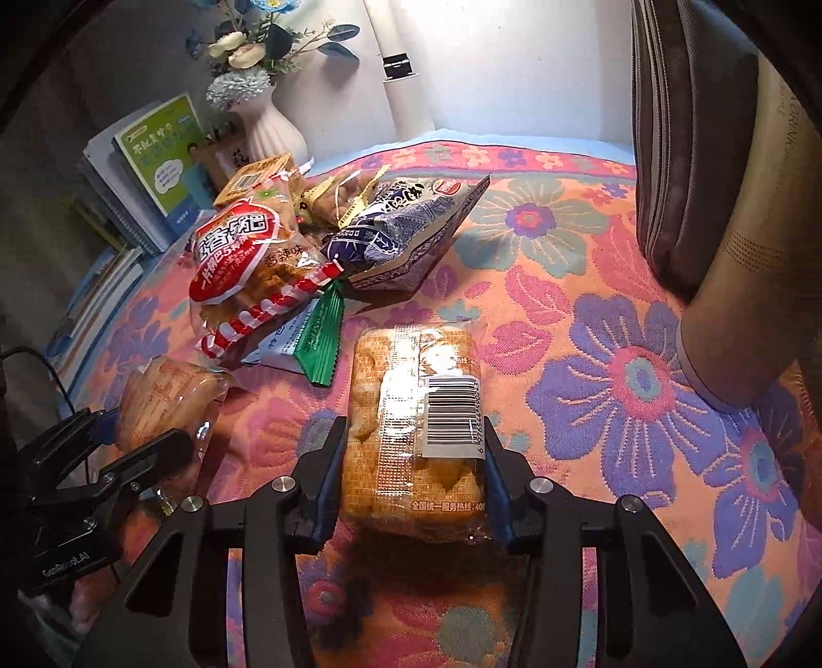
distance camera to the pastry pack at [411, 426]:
9.2cm.
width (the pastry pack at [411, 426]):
4.2cm.
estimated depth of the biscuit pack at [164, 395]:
11.8cm.
